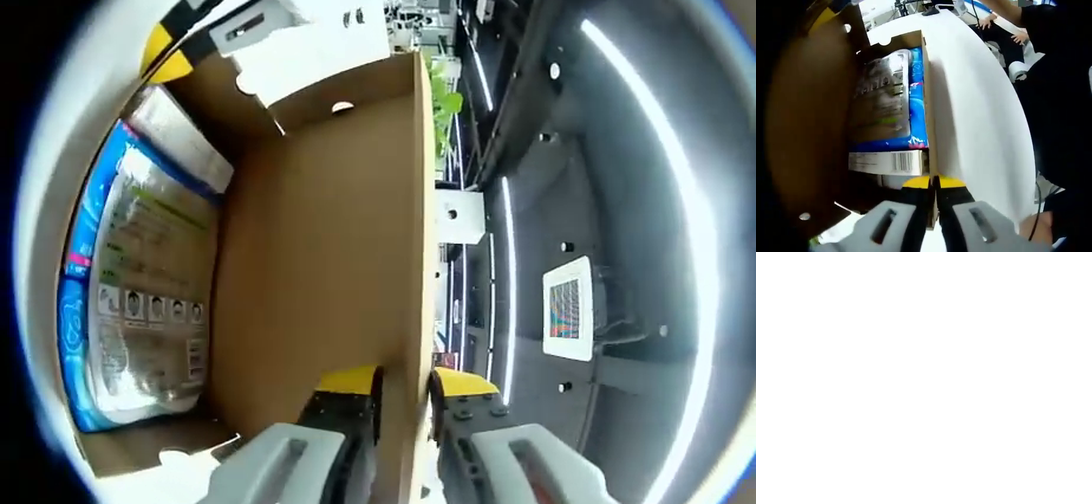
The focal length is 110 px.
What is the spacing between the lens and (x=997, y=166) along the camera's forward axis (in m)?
0.153

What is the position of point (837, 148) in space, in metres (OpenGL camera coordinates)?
(-0.154, -0.035, -0.131)

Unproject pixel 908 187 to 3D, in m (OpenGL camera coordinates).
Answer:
(-0.019, -0.052, -0.083)

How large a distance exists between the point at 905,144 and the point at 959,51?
25.6 cm

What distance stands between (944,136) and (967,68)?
6.26 inches

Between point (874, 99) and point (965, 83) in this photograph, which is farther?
point (965, 83)

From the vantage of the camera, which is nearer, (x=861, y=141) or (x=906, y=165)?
(x=906, y=165)

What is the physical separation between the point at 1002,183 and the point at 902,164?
166 mm

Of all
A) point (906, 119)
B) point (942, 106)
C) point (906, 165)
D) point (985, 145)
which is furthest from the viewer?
point (942, 106)

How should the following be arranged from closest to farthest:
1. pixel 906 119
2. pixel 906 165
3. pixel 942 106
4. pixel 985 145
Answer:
pixel 906 165
pixel 906 119
pixel 985 145
pixel 942 106

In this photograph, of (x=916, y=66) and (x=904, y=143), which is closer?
(x=904, y=143)

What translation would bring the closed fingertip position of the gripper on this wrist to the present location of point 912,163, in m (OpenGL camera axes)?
(-0.018, 0.010, 0.007)

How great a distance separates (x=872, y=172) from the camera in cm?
12.1

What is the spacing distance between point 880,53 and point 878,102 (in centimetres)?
13.6

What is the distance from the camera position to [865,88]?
16.5 cm

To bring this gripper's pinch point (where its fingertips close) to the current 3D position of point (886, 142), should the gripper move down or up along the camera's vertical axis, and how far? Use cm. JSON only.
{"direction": "up", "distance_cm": 3.0}

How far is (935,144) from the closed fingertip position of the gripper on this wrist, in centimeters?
5.2

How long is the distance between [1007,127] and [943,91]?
13.8cm

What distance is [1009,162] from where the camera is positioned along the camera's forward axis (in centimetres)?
15.0

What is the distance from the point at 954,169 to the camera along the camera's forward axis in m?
0.165

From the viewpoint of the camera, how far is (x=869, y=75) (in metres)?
0.173

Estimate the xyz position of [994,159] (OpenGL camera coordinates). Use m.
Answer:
(0.105, -0.053, -0.158)

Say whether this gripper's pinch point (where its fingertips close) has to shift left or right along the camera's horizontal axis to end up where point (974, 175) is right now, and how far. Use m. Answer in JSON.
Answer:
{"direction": "right", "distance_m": 0.073}

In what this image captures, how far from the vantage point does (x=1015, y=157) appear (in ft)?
0.491

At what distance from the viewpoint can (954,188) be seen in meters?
0.080

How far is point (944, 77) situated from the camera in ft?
0.694

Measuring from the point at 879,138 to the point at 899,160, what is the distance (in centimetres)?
4.4
